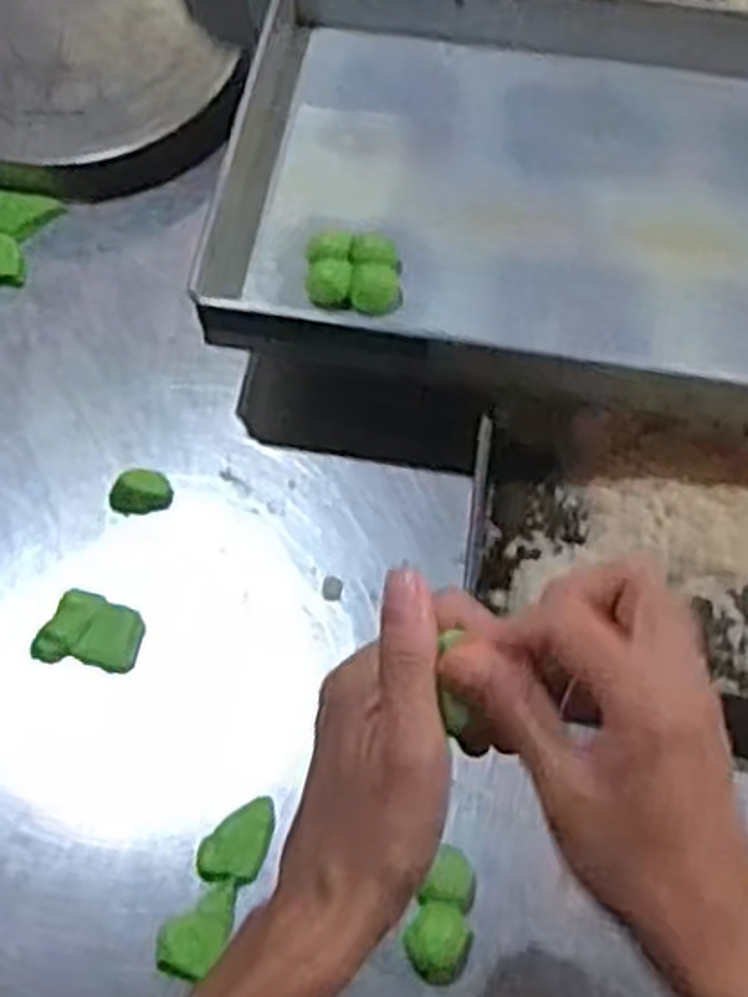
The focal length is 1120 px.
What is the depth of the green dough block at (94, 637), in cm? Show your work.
Edges: (40, 627), (138, 656)
Physical size ~ 6.9 cm
Size in the image = sqrt((138 - 40)**2 + (656 - 627)**2) = 102 px
Depth = focal length * physical size / size in the image = 1120 * 6.9 / 102 = 75.8 cm
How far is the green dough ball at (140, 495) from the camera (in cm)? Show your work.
Edges: (109, 492), (173, 492)
Physical size ~ 4.6 cm
Size in the image = 173 - 109 = 64 px
Depth = focal length * physical size / size in the image = 1120 * 4.6 / 64 = 80.5 cm
